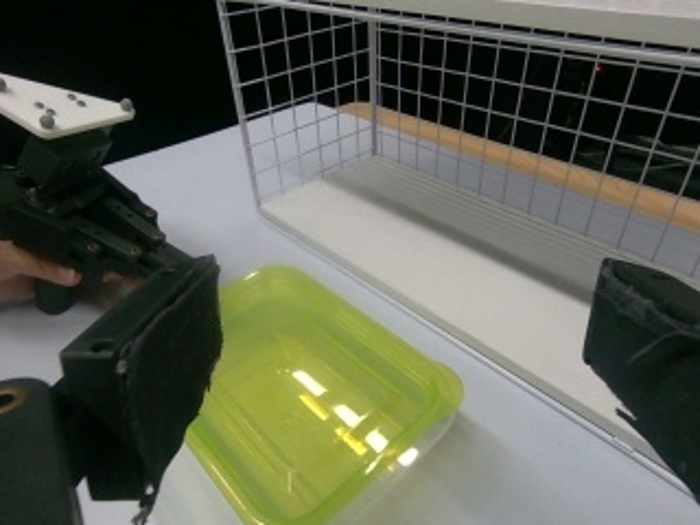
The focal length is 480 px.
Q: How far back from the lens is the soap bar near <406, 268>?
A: not in the image
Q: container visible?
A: yep
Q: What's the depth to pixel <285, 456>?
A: roughly 25.0 centimeters
